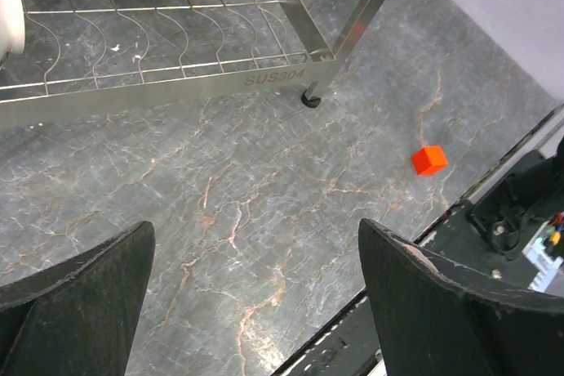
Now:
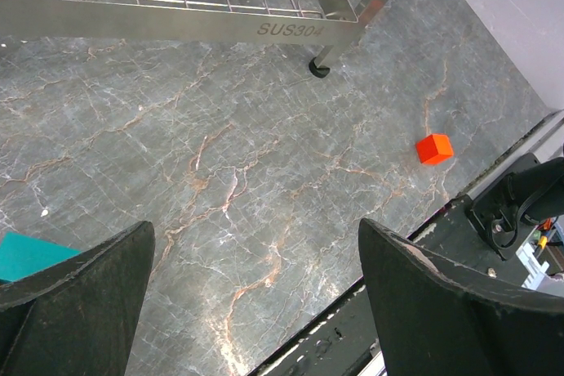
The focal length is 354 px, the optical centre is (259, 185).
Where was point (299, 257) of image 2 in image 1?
[301, 276]
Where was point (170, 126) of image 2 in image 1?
[179, 172]
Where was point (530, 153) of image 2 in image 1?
[536, 149]
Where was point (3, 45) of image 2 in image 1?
[40, 124]
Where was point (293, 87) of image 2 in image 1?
[287, 120]
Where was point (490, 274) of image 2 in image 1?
[495, 275]
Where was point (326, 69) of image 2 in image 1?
[317, 100]
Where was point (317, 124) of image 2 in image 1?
[312, 152]
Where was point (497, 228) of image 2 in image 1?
[499, 230]
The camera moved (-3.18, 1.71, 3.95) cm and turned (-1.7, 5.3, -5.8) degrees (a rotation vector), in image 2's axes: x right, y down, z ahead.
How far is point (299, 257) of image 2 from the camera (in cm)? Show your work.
Same point in image 1: (301, 276)
Lens distortion: small
Without the rotation = (301, 276) rotated by (1.7, -5.3, 5.8) degrees = (259, 267)
Parallax in x = 259 - 299 = -40 px
Pixels from centre = 259 - 259 = 0 px
Depth = (focal length * move right - pixels from centre * move ahead) / parallax = (354 * (-3.18) - 0 * 3.95) / (-40) = (-1125.72 - 0) / (-40) = -1125.72 / (-40) = 28.1 cm
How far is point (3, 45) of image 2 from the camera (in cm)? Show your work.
Same point in image 1: (40, 124)
Lens distortion: small
Without the rotation = (40, 124) rotated by (1.7, -5.3, 5.8) degrees = (-1, 84)
Parallax in y = 84 - 45 = 39 px
Pixels from centre = 84 - 185 = -101 px
Depth = (focal length * move down - pixels from centre * move ahead) / parallax = (354 * 1.71 - (-101) * 3.95) / 39 = (605.34 - (-398.95)) / 39 = 1004.29 / 39 = 25.8 cm
